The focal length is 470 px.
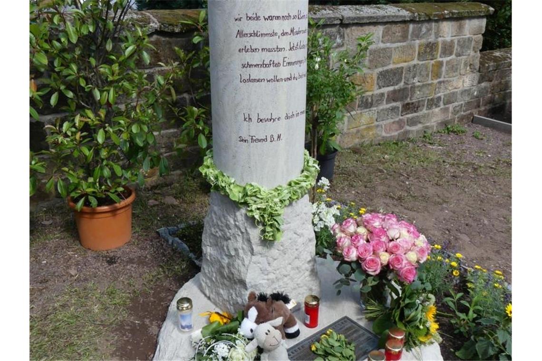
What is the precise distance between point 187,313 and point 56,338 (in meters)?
0.80

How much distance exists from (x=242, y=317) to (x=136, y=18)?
271cm

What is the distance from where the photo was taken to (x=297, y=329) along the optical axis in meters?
2.52

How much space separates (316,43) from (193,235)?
2.04m

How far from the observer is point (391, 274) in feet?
8.14

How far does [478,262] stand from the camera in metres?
3.42

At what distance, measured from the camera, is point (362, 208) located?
4.27m

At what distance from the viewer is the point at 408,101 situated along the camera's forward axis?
622 centimetres

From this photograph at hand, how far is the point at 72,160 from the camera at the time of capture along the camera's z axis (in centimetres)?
392

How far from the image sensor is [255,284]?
256cm

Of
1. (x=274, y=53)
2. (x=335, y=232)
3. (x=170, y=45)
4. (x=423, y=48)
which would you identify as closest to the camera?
(x=274, y=53)

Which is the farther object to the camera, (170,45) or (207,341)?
(170,45)

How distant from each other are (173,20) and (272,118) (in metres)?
2.23

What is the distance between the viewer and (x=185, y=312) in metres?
2.50

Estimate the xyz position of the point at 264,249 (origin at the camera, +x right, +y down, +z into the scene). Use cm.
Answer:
(-3, 37, 254)

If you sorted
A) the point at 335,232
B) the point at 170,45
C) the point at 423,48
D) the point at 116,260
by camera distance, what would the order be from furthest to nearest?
1. the point at 423,48
2. the point at 170,45
3. the point at 116,260
4. the point at 335,232

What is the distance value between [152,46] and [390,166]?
3035mm

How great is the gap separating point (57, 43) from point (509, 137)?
19.4 ft

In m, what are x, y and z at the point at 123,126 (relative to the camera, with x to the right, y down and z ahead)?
(-1.04, -0.38, 3.29)

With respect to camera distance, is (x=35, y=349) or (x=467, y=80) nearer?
(x=35, y=349)

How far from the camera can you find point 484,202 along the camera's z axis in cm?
448

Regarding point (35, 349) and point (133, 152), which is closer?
point (35, 349)

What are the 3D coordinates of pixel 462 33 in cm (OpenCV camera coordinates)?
(264, -202, 645)
